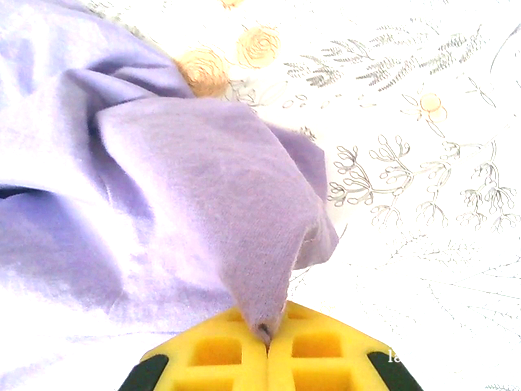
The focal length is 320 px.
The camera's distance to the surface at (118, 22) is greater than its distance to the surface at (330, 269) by 1.1 inches.
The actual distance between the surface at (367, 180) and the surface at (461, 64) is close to 3.2 inches.
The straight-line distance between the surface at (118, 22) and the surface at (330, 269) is 8.1 inches.
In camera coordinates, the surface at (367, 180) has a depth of 7.0 inches.
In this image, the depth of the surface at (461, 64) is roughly 6.8 inches.
